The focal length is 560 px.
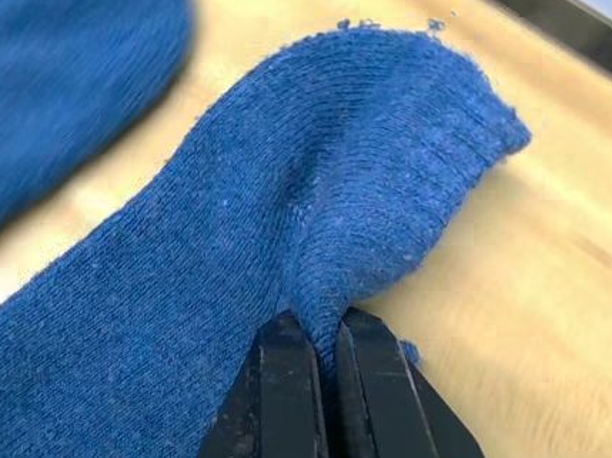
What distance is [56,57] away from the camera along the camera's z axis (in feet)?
0.42

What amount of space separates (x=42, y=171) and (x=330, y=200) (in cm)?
6.5

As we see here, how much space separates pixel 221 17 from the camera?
0.15 meters

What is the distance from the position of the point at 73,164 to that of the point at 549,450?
0.388ft

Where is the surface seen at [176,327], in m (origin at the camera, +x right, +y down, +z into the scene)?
(-0.024, 0.018, 0.099)

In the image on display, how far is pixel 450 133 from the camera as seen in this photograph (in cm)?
10.6

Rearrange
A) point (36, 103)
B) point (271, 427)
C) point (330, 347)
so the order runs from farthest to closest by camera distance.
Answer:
point (36, 103) → point (330, 347) → point (271, 427)

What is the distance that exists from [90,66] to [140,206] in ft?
0.15

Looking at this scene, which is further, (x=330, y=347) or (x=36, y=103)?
(x=36, y=103)

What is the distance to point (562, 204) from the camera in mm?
136

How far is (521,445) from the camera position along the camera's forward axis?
0.11m

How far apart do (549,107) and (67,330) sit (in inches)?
4.98

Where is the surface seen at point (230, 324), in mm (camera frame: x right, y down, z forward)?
(-14, 18, 100)

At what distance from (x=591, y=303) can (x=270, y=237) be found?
0.08 meters

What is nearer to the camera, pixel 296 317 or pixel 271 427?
pixel 271 427

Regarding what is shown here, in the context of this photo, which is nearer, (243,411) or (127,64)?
(243,411)

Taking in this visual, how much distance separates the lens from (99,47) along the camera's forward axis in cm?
13.2

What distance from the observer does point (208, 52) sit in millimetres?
142

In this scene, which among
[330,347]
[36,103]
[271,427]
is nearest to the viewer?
[271,427]

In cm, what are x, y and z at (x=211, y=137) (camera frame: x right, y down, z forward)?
(-1.9, -1.8, 11.2)

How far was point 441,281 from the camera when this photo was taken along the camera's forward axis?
123 millimetres

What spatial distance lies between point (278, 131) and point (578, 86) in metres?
0.09

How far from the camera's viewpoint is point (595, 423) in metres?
0.12
